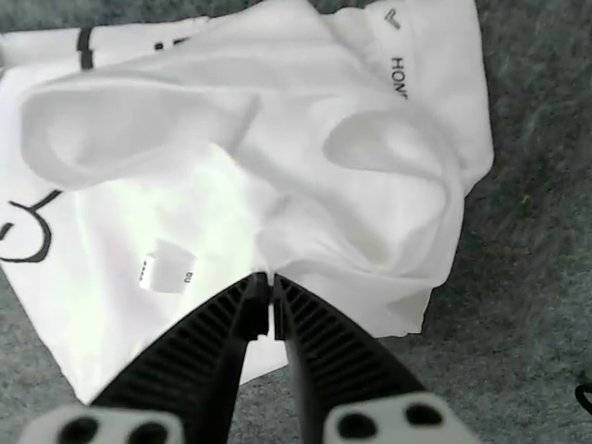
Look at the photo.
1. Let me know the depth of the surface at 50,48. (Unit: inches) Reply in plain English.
The depth of the surface at 50,48 is 5.3 in.
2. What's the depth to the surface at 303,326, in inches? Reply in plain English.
The depth of the surface at 303,326 is 4.1 in.
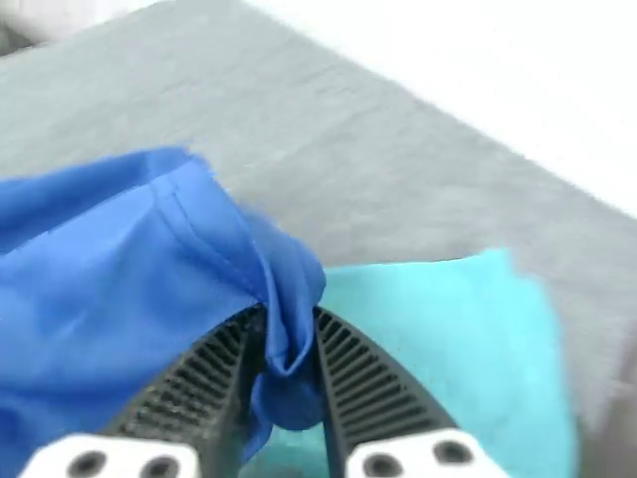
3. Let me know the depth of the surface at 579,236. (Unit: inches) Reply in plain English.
The depth of the surface at 579,236 is 14.0 in.
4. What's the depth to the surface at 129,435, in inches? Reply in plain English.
The depth of the surface at 129,435 is 3.1 in.
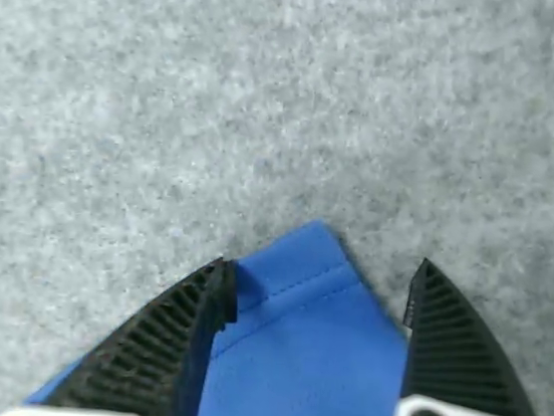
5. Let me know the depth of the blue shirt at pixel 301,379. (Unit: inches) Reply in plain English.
The depth of the blue shirt at pixel 301,379 is 4.8 in.
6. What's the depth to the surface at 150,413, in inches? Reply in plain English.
The depth of the surface at 150,413 is 3.1 in.
